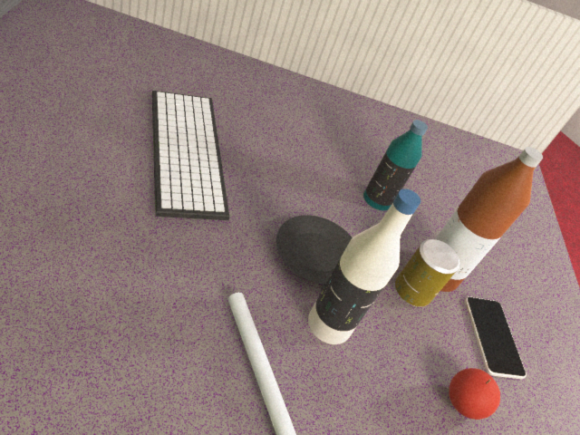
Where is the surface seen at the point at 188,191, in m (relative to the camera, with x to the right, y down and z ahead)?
(-0.185, -0.047, 0.966)

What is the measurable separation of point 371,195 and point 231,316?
0.42 metres

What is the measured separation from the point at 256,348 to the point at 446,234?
40.1cm

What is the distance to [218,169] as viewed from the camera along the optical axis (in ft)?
3.40

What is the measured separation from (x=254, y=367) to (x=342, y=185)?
1.616ft

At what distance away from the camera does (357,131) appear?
1.29 metres

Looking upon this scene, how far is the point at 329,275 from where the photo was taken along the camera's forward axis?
3.074 ft

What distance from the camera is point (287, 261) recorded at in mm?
926

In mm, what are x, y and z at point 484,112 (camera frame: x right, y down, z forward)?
(513, -276, 1404)

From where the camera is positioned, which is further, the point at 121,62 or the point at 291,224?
the point at 121,62

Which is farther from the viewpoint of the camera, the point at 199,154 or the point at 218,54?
the point at 218,54

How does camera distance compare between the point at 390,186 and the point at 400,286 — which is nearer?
the point at 400,286

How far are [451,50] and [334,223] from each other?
1.936 ft

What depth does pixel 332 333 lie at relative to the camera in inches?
32.76

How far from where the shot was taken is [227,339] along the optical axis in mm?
804

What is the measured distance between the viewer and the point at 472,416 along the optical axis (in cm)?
79.9

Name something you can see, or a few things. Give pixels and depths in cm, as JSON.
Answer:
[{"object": "keyboard", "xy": [187, 159], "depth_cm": 102.7}, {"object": "bottle", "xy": [362, 273], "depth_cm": 72.9}]

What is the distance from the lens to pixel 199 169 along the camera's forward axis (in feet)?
3.35
